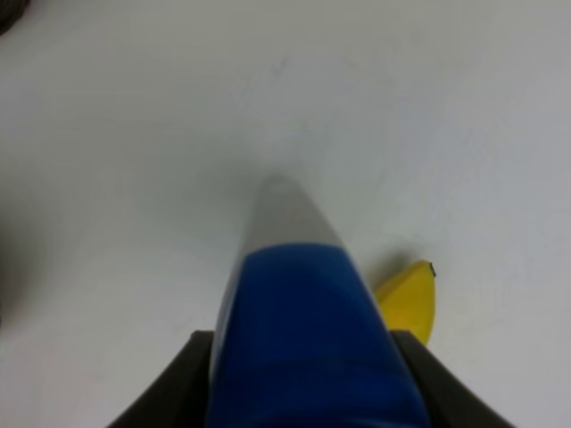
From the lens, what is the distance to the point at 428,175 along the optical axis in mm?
228

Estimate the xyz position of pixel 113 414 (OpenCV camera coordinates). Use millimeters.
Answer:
(-72, 86, 230)

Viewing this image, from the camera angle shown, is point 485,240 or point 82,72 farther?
point 485,240

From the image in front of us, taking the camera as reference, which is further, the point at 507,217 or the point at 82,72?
the point at 507,217

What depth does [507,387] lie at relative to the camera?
0.808 feet

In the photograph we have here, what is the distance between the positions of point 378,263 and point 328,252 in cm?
2.3

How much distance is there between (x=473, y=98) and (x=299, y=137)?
0.07 metres

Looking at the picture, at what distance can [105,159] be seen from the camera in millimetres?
215

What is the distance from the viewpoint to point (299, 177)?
0.22 metres

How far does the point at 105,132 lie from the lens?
21.3cm

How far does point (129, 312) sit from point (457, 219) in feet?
0.47

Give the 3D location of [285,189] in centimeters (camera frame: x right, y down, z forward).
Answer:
(0.0, -0.8, 22.3)

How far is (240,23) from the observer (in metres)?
0.21

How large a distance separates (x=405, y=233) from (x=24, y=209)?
15.4 centimetres

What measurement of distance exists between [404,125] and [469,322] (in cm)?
9.1

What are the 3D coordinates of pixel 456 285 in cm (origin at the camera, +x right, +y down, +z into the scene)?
(7.4, 3.3, 23.7)

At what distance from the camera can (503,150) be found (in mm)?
230

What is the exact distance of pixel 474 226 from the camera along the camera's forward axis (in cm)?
23.4

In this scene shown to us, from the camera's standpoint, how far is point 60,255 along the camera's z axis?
0.716 ft

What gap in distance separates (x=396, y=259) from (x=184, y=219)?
3.58 inches
